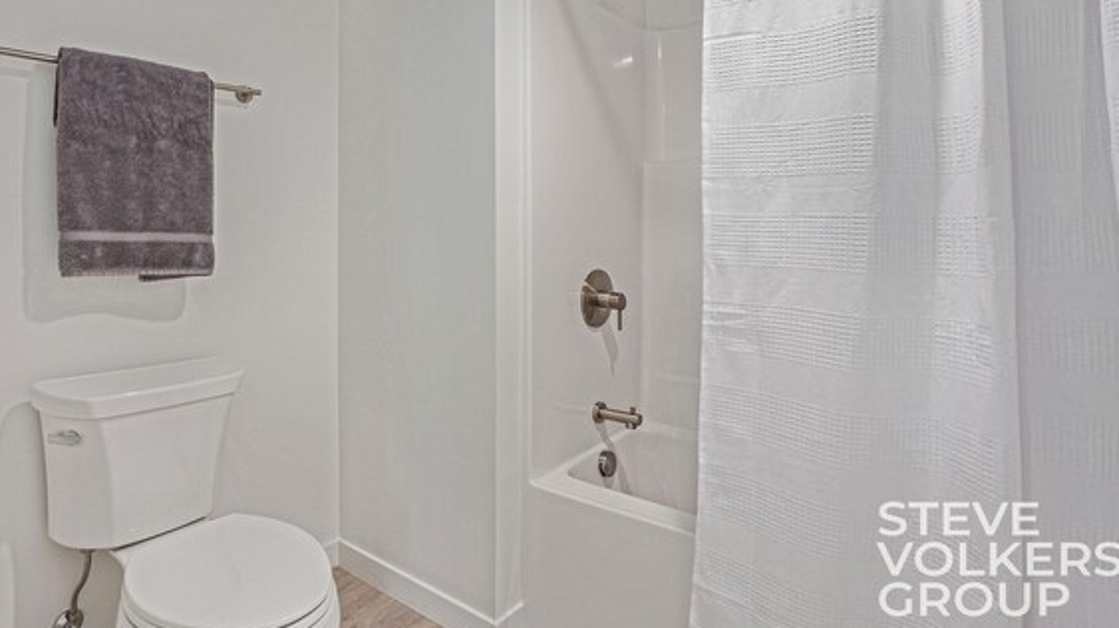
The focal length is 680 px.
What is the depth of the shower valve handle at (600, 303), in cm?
230.1
